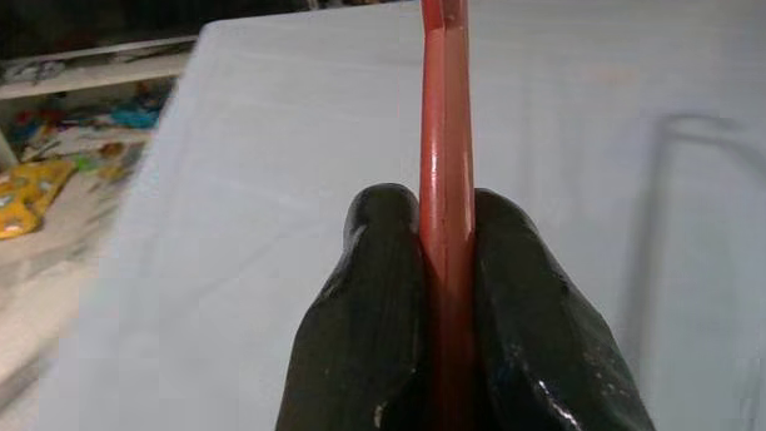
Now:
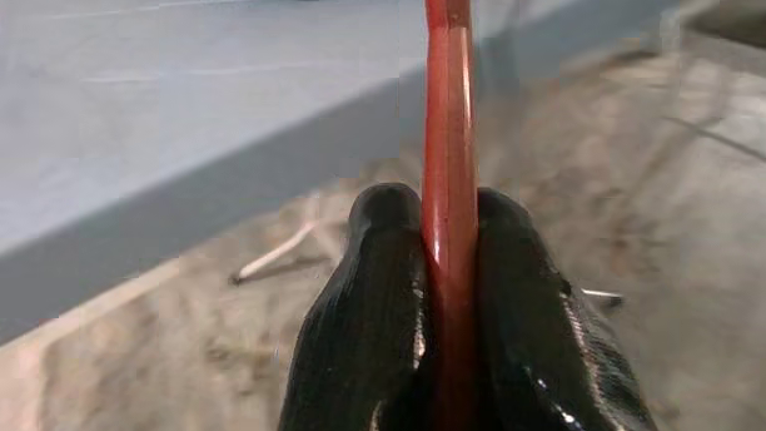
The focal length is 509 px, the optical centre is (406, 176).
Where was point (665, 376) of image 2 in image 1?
out of view
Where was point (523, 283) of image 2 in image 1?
on the gripper
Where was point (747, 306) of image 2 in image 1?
out of view
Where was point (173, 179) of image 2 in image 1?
out of view
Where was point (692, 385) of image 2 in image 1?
out of view
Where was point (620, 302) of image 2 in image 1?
out of view
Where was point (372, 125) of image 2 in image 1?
out of view
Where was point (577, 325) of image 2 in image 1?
on the gripper
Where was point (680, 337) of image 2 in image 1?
out of view
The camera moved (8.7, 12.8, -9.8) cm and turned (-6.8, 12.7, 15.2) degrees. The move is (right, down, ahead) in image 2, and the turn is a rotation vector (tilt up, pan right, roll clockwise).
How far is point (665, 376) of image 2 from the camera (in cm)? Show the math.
Same point in image 1: out of view, so can't triangulate
Depth by eye ≈ 84.5 cm
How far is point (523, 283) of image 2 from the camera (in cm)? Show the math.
Same point in image 1: it moves with the camera, so can't triangulate
Depth by eye ≈ 6.3 cm
